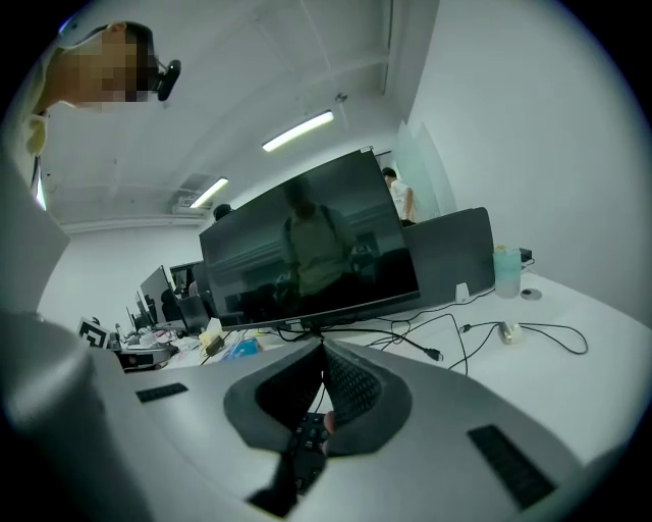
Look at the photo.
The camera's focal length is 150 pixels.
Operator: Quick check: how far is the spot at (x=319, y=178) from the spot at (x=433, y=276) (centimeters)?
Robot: 38.7
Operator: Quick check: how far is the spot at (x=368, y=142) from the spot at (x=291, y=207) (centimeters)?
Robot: 298.2
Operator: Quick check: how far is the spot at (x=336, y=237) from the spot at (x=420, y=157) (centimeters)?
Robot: 237.4
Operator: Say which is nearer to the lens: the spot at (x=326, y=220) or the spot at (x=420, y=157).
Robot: spot at (x=326, y=220)
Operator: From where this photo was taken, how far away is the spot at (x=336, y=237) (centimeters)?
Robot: 32.7
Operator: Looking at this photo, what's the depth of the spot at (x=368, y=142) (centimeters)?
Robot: 230.7
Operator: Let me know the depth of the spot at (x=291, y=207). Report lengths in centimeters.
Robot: 35.1
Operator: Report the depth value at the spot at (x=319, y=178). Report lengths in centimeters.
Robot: 33.0
